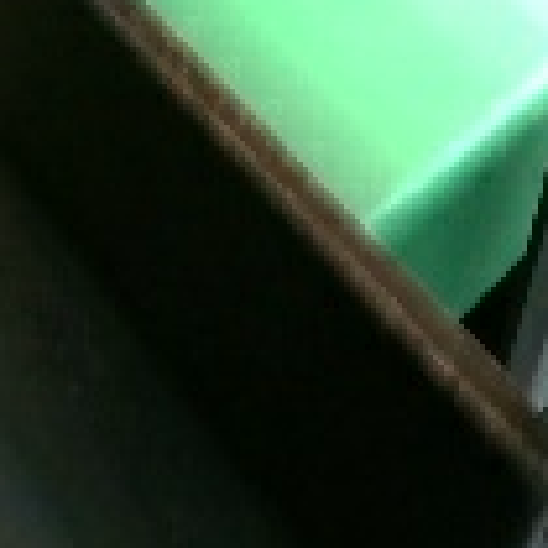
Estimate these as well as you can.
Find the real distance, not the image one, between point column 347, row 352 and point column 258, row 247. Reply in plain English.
Close to 1.5 centimetres.
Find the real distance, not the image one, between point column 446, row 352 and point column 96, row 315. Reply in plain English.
Close to 6.8 centimetres.
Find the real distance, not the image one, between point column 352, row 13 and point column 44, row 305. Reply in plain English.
Close to 5.7 centimetres.
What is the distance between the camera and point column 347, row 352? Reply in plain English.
Maybe 9.1 centimetres.
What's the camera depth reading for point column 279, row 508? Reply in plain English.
11.8 centimetres from the camera.
